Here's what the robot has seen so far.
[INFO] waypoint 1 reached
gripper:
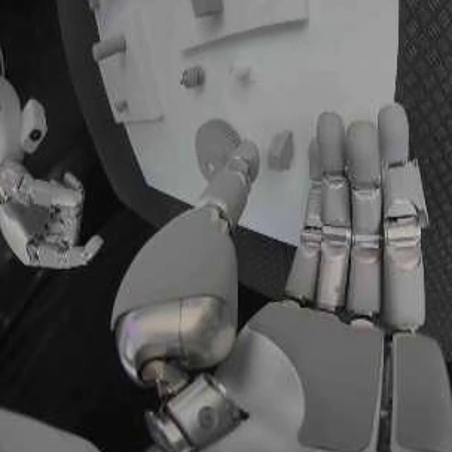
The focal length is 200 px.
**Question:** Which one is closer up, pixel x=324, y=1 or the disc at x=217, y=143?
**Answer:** pixel x=324, y=1

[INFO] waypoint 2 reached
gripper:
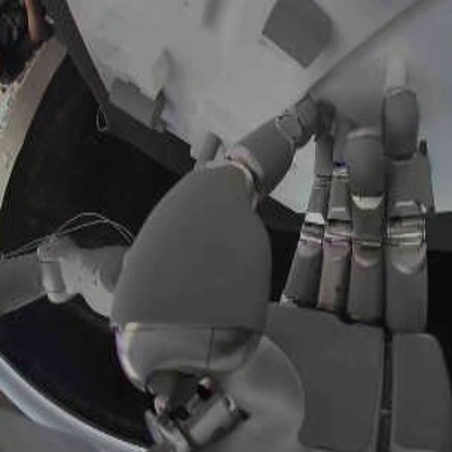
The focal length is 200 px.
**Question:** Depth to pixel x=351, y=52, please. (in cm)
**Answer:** 6.2 centimeters

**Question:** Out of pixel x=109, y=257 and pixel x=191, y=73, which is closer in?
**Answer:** pixel x=191, y=73

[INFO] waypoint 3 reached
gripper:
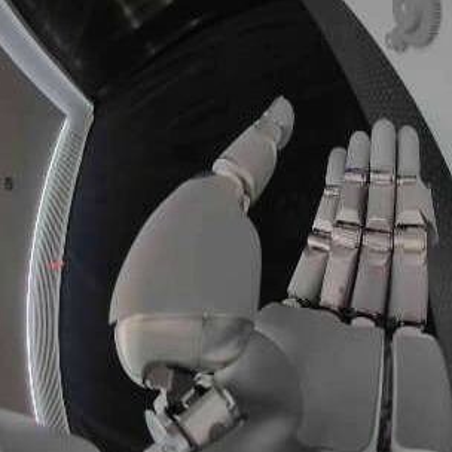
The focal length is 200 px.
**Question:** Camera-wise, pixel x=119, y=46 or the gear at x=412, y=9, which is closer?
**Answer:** the gear at x=412, y=9

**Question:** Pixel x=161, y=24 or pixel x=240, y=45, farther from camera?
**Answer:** pixel x=161, y=24

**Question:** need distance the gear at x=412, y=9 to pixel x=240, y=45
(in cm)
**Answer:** 111.4 centimeters

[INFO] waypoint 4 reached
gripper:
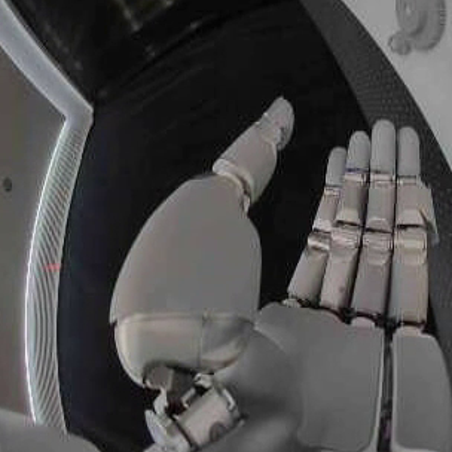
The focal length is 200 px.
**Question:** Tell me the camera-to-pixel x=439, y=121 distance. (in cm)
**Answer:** 10.0 centimeters

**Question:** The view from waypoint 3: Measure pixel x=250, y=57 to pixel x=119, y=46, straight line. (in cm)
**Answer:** 116.1 centimeters

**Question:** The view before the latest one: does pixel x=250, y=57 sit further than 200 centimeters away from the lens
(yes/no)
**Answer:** no

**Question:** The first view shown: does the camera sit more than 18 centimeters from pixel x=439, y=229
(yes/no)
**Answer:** no

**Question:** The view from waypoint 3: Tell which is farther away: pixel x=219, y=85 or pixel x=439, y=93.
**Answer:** pixel x=219, y=85

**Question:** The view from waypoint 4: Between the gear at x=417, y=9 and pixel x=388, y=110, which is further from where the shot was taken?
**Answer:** pixel x=388, y=110

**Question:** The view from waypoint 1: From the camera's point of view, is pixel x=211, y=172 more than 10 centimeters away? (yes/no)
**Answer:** yes

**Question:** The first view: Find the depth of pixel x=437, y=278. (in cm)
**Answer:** 10.4 centimeters

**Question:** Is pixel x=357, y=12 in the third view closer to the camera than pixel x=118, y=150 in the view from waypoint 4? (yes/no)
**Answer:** yes

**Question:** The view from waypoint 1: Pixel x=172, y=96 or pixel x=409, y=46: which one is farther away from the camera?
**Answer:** pixel x=172, y=96

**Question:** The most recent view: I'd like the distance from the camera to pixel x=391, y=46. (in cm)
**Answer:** 11.6 centimeters

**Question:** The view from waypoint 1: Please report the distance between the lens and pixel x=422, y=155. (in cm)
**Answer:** 7.6 centimeters

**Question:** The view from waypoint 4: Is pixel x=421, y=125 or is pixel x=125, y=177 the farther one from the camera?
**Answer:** pixel x=125, y=177

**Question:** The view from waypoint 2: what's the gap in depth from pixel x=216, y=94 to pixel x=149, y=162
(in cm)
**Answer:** 48.0 centimeters

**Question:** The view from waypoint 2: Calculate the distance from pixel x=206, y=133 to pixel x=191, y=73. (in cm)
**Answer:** 5.6 centimeters

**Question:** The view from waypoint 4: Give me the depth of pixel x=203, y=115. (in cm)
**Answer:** 95.2 centimeters

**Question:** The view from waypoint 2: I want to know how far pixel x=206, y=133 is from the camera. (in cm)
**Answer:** 19.2 centimeters

